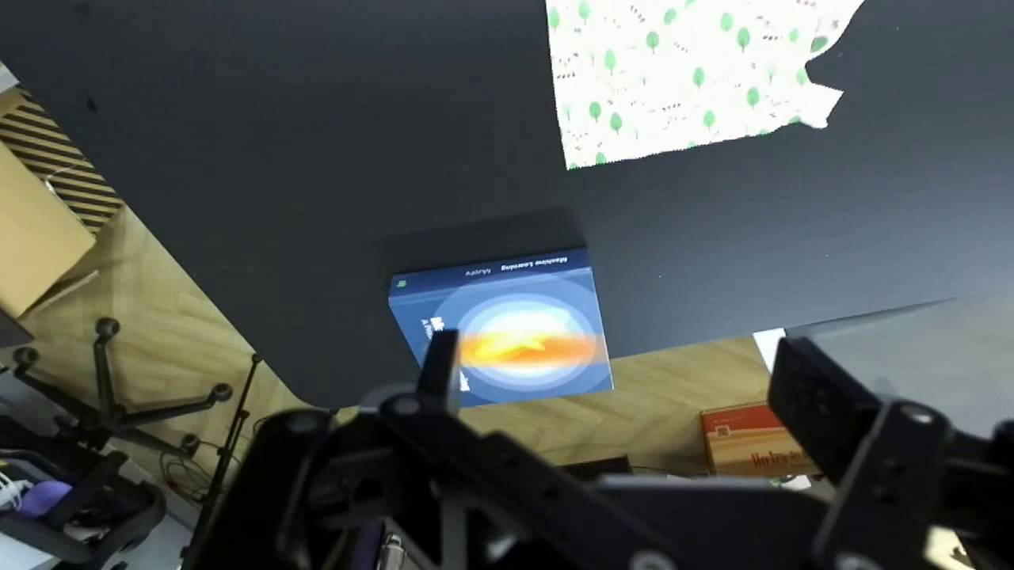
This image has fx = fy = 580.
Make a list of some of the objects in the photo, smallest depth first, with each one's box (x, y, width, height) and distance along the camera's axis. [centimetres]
white patterned paper towel: [547, 0, 315, 168], 53.5 cm
blue book: [389, 249, 223, 158], 69.4 cm
brown cardboard box: [0, 145, 95, 173], 126.2 cm
brown cardboard box: [701, 402, 118, 75], 186.0 cm
black office chair: [13, 317, 220, 140], 195.6 cm

